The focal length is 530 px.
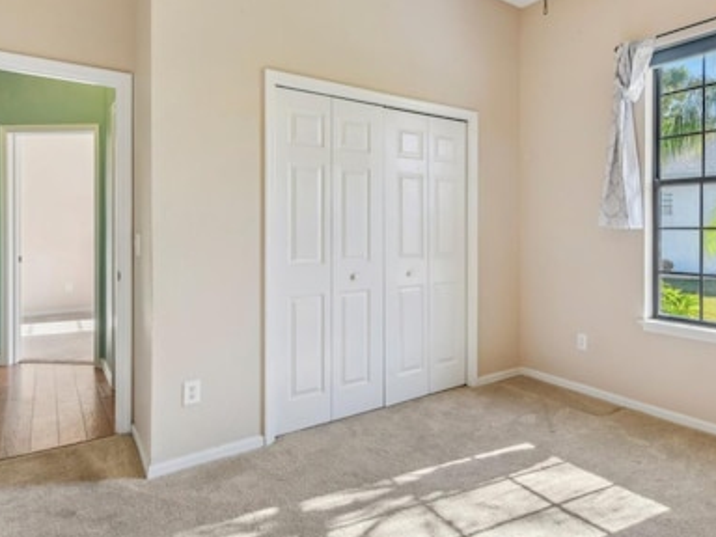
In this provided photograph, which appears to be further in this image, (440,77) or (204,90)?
(440,77)

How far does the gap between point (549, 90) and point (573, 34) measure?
1.38 feet

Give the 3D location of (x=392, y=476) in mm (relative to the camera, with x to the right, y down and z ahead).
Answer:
(187, 1013, 2658)

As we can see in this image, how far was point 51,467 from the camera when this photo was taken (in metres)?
2.96

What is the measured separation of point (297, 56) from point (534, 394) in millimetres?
2746

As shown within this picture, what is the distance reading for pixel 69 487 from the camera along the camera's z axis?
273 centimetres

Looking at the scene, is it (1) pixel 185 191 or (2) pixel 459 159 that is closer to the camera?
(1) pixel 185 191

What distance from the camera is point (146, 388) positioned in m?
2.96

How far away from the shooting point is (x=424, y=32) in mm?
3599

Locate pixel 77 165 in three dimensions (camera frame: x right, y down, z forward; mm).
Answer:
(-3916, -1502, 8211)

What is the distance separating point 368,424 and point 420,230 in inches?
52.3

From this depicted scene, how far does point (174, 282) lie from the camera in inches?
111

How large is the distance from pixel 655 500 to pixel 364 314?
6.32 feet

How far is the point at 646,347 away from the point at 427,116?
2141 mm

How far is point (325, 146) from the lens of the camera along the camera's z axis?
326 cm

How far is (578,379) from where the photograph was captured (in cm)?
373

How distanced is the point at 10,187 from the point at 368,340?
3.56 m

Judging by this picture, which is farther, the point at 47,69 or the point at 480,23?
the point at 480,23

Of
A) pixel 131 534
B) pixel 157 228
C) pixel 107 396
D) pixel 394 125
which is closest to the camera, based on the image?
pixel 131 534

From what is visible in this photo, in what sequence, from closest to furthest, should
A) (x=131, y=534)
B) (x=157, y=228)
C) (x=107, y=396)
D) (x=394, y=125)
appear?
(x=131, y=534)
(x=157, y=228)
(x=394, y=125)
(x=107, y=396)

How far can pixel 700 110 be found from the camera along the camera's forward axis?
297 centimetres

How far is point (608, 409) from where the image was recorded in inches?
132

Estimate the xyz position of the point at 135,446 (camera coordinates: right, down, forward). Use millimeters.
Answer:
(-1192, 970, 3191)
